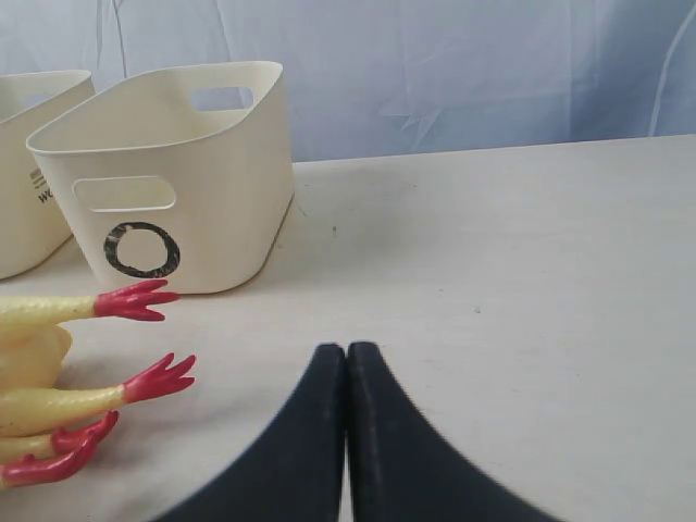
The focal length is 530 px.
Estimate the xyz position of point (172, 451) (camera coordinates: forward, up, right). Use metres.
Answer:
(0.331, -0.131, -0.107)

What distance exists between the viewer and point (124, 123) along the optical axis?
554mm

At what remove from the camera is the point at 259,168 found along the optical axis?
46.8 cm

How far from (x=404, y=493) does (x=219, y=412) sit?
1.032ft

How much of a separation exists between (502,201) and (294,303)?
0.244 m

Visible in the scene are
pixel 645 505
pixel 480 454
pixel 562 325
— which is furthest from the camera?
pixel 562 325

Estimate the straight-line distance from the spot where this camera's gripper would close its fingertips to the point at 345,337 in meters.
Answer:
0.284

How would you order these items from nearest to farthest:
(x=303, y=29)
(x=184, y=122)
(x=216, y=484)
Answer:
(x=216, y=484)
(x=184, y=122)
(x=303, y=29)

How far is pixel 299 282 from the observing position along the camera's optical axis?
468 millimetres

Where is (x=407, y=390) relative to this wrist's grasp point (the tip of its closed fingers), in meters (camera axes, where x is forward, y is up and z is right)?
(0.231, -0.068, 0.040)

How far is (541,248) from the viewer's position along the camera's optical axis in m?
0.469

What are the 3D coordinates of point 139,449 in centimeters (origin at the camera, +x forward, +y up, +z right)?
(33.5, -13.1, -12.8)

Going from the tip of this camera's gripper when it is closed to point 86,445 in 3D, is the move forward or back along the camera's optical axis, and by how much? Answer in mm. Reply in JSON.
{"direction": "forward", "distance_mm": 164}

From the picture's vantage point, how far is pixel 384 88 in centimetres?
75.2

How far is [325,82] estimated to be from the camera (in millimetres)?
761

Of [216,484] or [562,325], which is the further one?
[562,325]

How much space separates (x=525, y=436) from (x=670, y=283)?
0.190 meters

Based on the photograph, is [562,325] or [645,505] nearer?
[645,505]

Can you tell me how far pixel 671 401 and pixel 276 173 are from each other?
375mm

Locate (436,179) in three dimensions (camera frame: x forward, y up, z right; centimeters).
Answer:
(60.5, 6.5, 10.1)

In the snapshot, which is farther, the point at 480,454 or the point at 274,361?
the point at 274,361

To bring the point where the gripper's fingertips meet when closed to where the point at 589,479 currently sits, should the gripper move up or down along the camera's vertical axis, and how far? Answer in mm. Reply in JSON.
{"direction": "down", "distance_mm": 96}

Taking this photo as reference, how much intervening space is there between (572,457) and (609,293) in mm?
155

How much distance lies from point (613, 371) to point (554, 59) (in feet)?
1.585

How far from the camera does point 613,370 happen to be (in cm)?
34.5

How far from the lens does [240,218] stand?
17.10 inches

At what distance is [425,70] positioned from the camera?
72.9 cm
